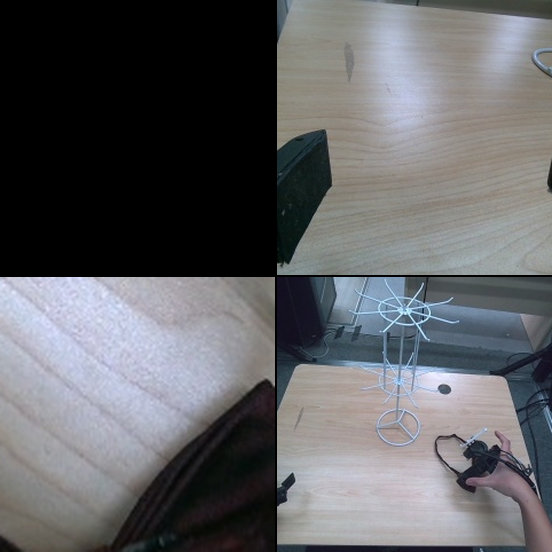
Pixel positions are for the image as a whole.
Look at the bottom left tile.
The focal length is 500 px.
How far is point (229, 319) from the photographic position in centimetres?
11.8

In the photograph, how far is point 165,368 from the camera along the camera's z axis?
0.114 meters

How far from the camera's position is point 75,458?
10.9 centimetres

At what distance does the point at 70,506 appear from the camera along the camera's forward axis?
0.359 feet

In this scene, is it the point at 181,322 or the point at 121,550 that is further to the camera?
the point at 181,322

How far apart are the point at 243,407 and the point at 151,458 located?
0.075 ft

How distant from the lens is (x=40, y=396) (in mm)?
107

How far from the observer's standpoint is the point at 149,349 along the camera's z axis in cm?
11.3

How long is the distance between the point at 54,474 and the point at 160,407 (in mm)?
28

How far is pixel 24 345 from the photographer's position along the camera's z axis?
0.106 m

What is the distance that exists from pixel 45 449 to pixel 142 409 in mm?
23

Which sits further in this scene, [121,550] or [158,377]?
[158,377]

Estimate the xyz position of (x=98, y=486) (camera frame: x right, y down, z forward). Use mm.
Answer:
(-9, 16, 111)

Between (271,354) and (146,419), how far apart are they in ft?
0.105

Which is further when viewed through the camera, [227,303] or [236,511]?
[227,303]

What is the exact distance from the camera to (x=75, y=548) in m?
0.109

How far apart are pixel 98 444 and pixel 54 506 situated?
1.7 cm

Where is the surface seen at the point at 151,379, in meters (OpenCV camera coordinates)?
(0.003, -0.007, 0.113)

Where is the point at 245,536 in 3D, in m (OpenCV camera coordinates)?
(0.020, 0.023, 0.096)

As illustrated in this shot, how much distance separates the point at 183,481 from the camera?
96 millimetres
